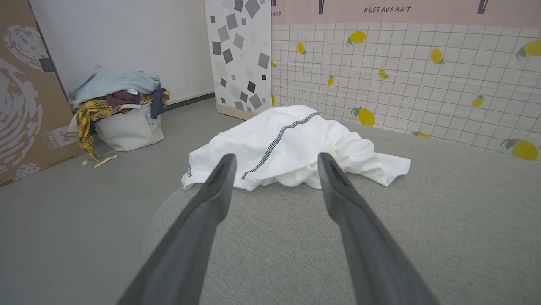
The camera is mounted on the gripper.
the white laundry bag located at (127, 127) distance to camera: 1119 millimetres
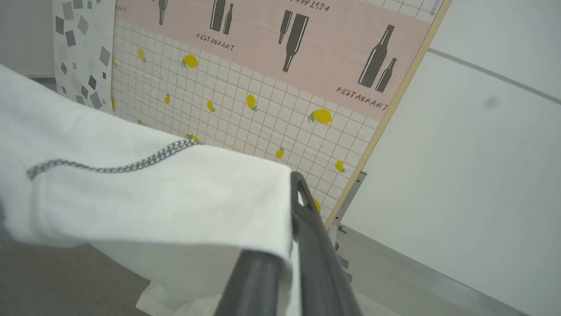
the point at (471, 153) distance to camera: 784 millimetres
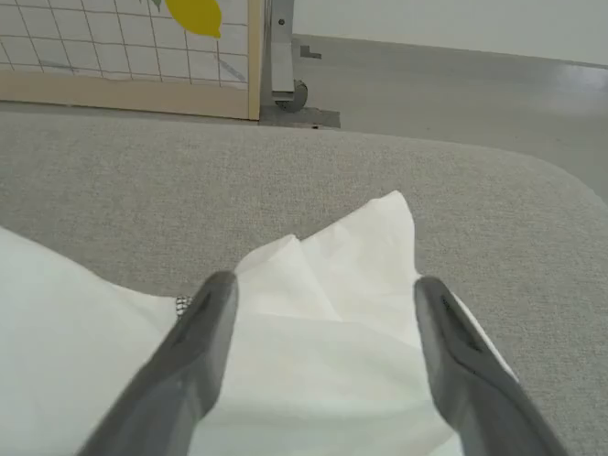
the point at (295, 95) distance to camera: 827 millimetres
